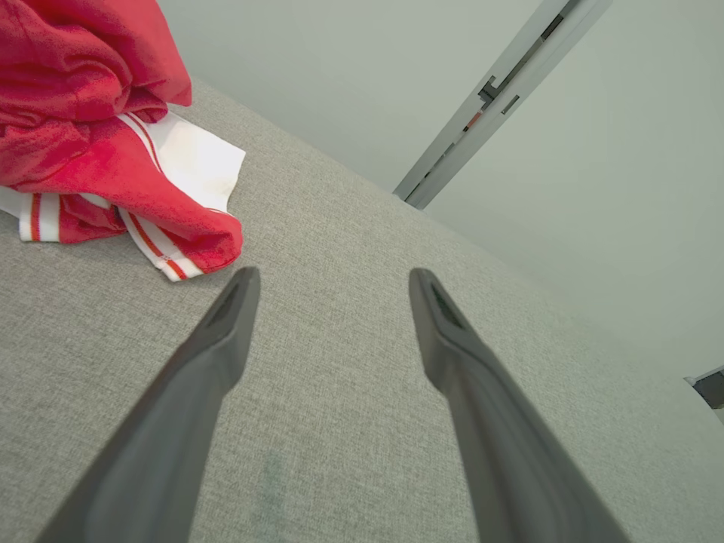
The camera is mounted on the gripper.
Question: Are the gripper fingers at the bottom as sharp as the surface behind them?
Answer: No, the fingers look blurry, especially toward the bottom, while the surface texture is fairly crisp.

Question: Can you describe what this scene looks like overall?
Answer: Two dark gripper fingers reach in from the bottom of the view over a grey, fabric-like surface. A bunched-up red cloth item with white striped trim lies at the upper left. Behind it is a plain pale backdrop crossed by a slanted metal strip with a slot in it.

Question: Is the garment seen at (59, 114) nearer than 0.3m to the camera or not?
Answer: yep

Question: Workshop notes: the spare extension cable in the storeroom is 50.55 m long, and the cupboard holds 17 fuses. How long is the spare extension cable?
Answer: The spare extension cable is 50.55 m long.

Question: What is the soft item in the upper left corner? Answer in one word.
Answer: Clothing

